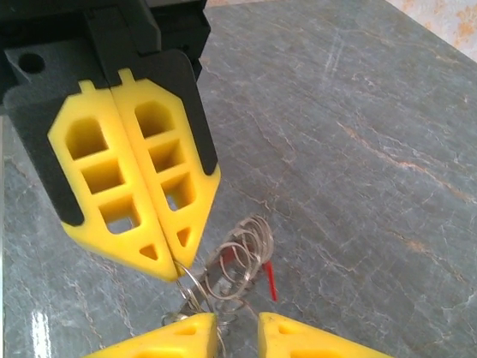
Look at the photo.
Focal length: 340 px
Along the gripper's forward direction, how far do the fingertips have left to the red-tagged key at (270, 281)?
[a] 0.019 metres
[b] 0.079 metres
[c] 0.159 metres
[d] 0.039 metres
c
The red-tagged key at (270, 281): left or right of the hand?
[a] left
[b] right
b
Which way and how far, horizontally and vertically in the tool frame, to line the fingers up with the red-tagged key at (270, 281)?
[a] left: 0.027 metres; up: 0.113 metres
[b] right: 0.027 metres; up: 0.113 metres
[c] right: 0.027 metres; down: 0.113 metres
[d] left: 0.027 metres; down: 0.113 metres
c
